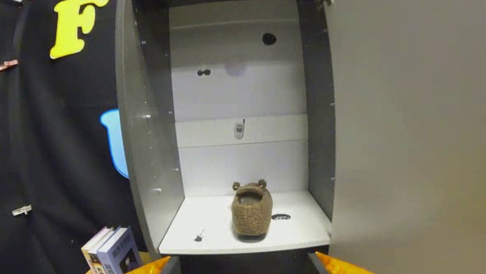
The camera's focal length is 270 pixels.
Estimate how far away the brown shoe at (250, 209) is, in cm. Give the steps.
Physical size ≈ 7.6 cm
Edge pixels: (231, 209), (272, 209)
Apparent size = 272 - 231 = 41 px
Distance = focal length × physical size / apparent size = 270 × 7.6 / 41 = 50.0 cm
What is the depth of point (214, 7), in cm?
61.3
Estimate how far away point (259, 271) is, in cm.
60.5
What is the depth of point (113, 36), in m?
0.752
